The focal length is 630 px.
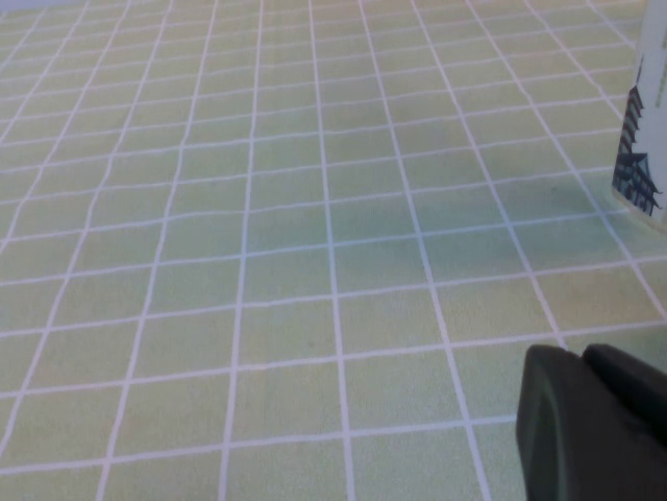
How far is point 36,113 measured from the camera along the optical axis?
481mm

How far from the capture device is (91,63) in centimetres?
53.9

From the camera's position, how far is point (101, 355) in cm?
28.9

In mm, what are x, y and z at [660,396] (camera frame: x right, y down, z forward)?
(48, 20, 92)

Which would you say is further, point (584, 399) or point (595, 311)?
point (595, 311)

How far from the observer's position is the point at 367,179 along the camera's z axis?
371 mm

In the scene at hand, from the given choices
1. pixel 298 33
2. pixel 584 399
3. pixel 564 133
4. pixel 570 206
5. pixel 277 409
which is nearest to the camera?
pixel 584 399

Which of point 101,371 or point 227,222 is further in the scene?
point 227,222

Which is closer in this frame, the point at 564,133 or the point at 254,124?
the point at 564,133

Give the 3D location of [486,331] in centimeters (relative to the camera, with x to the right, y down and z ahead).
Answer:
(6.9, 3.2, 27.6)

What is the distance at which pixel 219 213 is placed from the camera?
36.2cm

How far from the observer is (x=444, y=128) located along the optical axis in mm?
402

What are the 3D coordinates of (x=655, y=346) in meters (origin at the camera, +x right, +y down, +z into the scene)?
(0.134, 0.036, 0.262)

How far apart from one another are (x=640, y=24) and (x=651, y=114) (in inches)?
9.73

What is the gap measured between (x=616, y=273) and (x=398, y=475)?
0.144m

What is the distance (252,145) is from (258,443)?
0.734ft

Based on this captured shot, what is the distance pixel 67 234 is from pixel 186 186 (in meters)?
0.073

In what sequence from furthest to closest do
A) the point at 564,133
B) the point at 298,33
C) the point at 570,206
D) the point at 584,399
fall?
the point at 298,33, the point at 564,133, the point at 570,206, the point at 584,399

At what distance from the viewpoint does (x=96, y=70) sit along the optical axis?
0.527 m

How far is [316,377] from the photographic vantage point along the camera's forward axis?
0.875 feet

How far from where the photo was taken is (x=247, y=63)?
20.01 inches

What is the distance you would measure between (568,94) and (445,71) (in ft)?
0.294

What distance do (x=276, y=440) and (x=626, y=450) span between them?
7.21 inches
